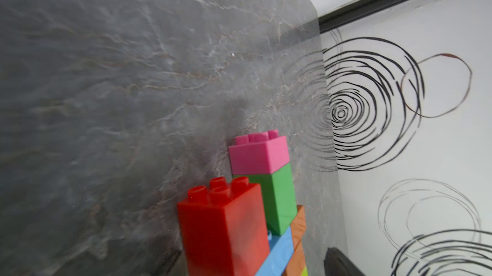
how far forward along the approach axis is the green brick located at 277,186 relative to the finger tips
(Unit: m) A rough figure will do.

0.04 m

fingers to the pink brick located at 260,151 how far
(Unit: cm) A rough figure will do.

5 cm

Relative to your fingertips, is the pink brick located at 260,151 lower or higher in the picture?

higher

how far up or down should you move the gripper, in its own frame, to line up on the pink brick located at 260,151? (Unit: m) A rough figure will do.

up by 0.03 m

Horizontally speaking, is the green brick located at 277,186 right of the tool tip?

yes

